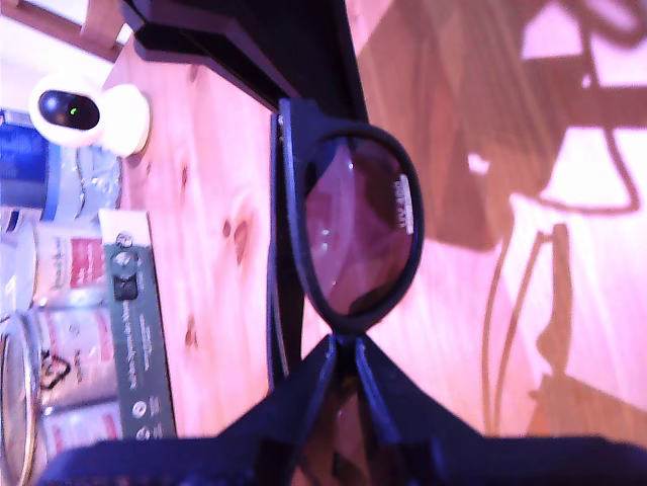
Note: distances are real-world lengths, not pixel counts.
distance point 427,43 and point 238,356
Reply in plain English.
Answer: The actual distance between point 427,43 and point 238,356 is close to 0.284 m.
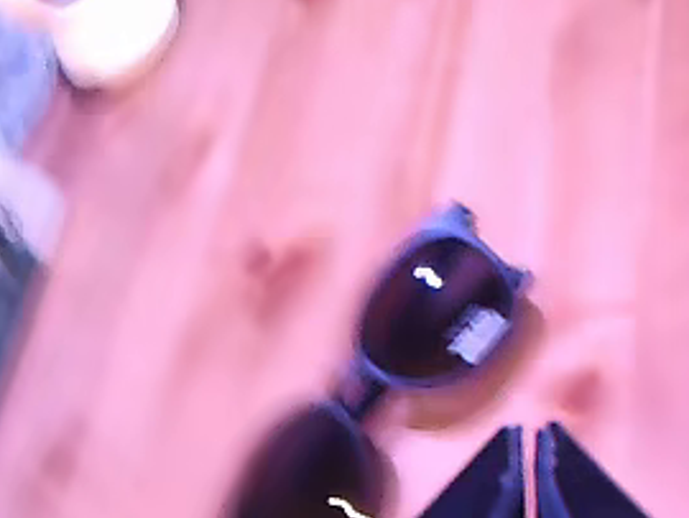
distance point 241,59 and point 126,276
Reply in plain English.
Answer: The actual distance between point 241,59 and point 126,276 is close to 0.133 m.
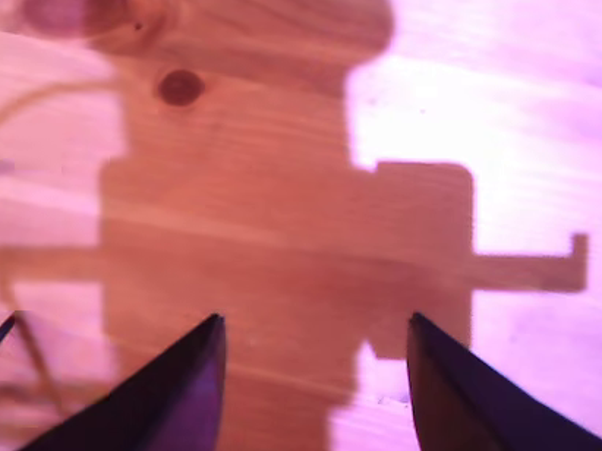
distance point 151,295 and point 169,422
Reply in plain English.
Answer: The actual distance between point 151,295 and point 169,422 is close to 0.131 m.
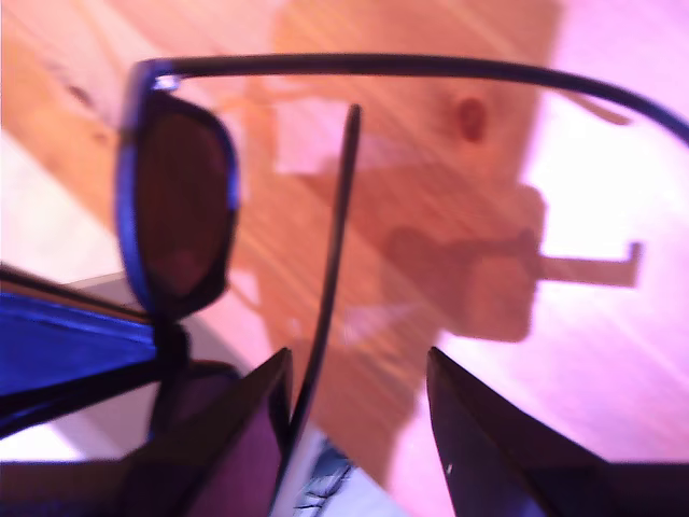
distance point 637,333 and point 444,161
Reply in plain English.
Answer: The actual distance between point 637,333 and point 444,161 is close to 0.103 m.
